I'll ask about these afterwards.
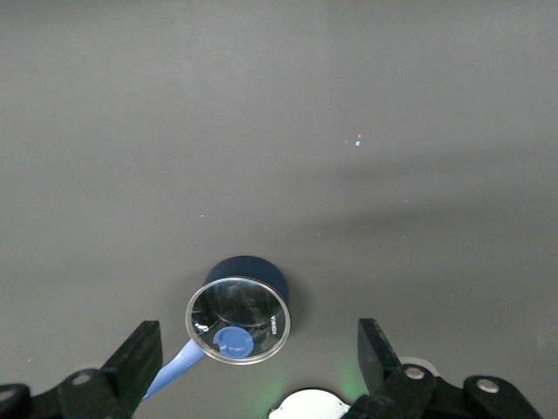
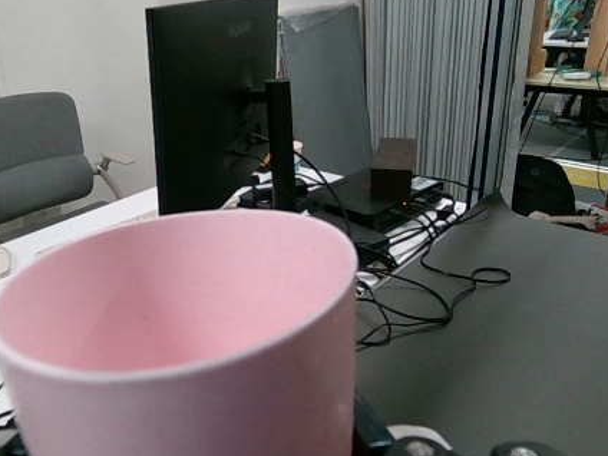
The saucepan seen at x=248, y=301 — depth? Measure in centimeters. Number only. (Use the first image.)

54.1

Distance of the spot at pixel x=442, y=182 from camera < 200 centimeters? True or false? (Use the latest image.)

True.

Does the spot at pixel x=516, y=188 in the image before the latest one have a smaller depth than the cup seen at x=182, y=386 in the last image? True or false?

False.

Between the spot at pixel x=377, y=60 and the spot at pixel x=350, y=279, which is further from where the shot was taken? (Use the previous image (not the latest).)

spot at pixel x=350, y=279

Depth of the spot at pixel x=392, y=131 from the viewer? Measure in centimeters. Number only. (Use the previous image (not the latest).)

52.3

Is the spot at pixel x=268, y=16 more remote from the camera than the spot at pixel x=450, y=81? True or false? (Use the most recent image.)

False.

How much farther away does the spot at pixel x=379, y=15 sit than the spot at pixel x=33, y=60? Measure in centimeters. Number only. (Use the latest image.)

33.3

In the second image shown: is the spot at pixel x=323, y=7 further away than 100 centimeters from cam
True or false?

True.

